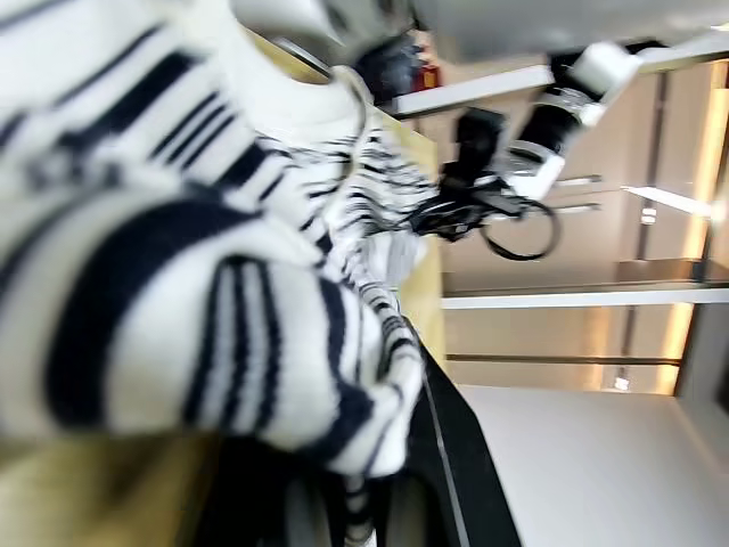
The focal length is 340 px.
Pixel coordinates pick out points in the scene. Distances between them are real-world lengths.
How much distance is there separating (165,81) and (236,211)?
30mm

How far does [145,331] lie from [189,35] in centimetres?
8.9

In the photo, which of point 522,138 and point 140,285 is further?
point 522,138

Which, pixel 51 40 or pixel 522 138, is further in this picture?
pixel 522 138

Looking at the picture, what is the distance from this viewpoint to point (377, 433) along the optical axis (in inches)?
2.32

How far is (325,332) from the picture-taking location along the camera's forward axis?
0.061m

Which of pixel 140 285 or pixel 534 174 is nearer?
pixel 140 285

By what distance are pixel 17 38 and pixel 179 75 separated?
0.082ft

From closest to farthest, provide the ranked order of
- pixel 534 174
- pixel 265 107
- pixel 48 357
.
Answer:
pixel 48 357 → pixel 265 107 → pixel 534 174

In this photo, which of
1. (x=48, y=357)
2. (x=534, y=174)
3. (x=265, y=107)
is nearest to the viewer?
(x=48, y=357)

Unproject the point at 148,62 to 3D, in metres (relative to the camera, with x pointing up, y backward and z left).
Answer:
(0.044, -0.065, 0.041)

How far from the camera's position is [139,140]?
0.208 feet

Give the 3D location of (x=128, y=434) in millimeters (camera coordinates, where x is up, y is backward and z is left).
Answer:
(-31, -76, 52)

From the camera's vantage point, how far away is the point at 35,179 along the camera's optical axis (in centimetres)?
5.2

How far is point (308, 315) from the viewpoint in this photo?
6.0 cm

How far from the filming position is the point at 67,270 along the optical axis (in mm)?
49

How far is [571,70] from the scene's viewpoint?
342mm

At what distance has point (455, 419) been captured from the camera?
0.203ft

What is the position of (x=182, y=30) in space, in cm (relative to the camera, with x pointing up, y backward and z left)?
(7.2, -9.4, 4.9)

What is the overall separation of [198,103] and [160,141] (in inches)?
0.50

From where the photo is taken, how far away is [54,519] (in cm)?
6.5

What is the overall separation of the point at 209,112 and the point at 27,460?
0.248 ft

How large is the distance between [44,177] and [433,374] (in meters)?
0.073
